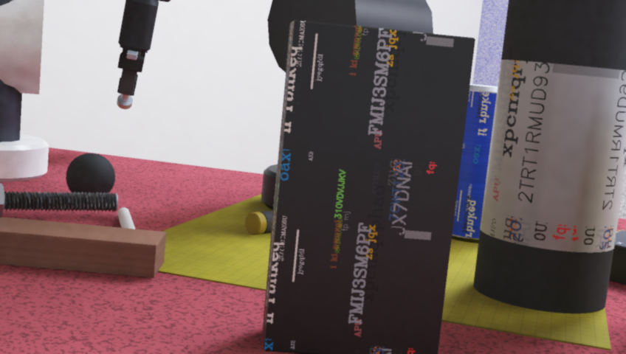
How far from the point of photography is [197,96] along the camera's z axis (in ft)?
13.489

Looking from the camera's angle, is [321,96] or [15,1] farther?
[15,1]

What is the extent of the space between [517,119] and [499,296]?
115 mm

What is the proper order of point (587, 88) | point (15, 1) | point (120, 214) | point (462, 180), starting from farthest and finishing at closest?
point (15, 1) → point (462, 180) → point (120, 214) → point (587, 88)

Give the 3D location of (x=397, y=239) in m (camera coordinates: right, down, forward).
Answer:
(0.042, 0.031, 0.432)

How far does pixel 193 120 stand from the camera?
4.122 m

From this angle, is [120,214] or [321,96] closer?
[321,96]

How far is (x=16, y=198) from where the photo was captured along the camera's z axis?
0.683m

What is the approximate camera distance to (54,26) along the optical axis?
3.724 metres

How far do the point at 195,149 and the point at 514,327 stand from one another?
12.159ft

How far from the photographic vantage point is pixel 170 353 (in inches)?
16.51

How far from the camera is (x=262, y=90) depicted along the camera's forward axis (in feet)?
14.047

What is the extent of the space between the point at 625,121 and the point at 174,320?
0.995 feet

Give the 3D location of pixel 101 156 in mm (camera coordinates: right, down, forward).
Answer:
(-187, -18, 776)

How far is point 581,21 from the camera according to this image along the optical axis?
53.1 cm

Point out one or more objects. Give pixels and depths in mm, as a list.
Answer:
- ball [90, 174]: 760 mm

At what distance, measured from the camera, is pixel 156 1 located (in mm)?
1037

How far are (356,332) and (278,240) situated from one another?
0.061 m
